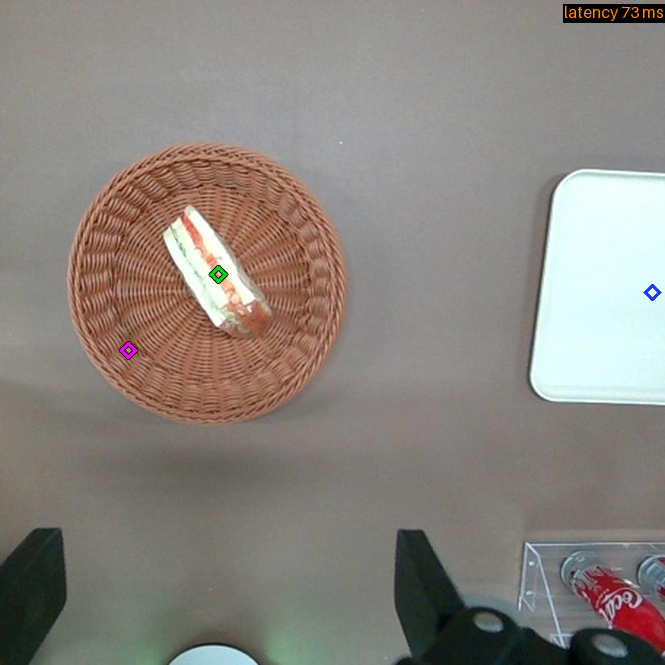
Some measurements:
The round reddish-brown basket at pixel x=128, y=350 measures 29.1 centimeters across.
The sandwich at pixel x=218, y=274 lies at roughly 53.9 centimeters from the camera.
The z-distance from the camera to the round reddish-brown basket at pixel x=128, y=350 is 63.6 centimeters.
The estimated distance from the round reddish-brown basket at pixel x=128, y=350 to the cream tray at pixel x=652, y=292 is 60.9 centimeters.
